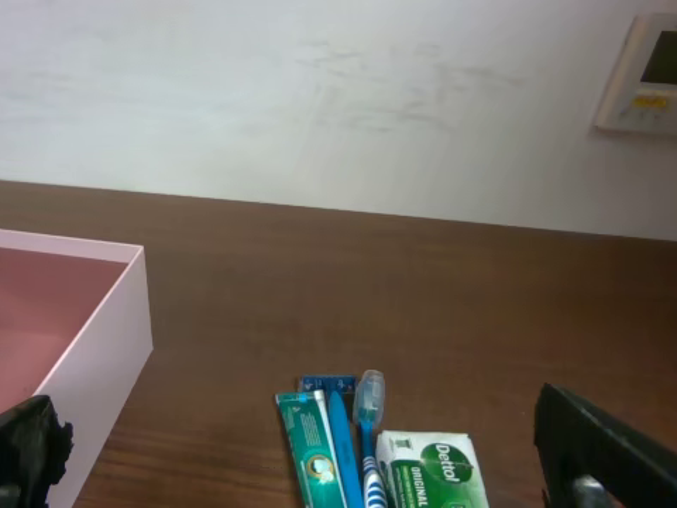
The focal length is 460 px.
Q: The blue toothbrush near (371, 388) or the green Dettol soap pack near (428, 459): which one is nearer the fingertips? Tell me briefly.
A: closer: the green Dettol soap pack
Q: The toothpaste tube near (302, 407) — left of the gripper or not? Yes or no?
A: no
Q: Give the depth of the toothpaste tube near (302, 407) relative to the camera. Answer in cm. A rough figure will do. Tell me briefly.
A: It's 31 cm away.
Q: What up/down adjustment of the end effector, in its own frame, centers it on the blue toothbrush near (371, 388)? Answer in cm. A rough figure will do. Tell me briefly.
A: It's 14 cm down in the gripper's frame.
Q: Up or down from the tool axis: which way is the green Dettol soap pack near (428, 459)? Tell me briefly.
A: You'd move down.
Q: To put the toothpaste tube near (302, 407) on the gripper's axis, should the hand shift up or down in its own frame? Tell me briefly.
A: It's down.
